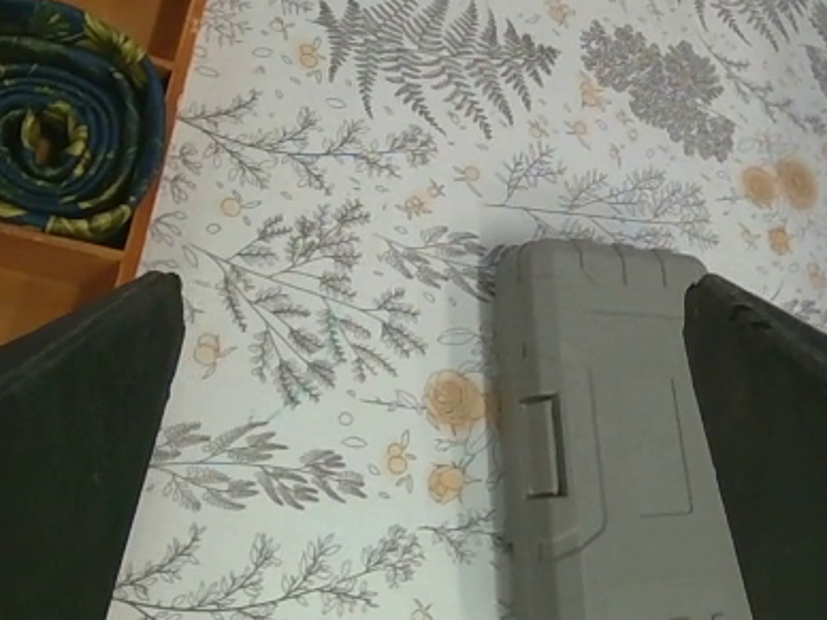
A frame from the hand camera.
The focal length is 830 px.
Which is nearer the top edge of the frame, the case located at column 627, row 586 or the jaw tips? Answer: the jaw tips
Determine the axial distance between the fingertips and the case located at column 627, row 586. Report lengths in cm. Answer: approx. 1.5 centimeters
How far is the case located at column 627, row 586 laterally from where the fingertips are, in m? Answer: 0.080 meters right
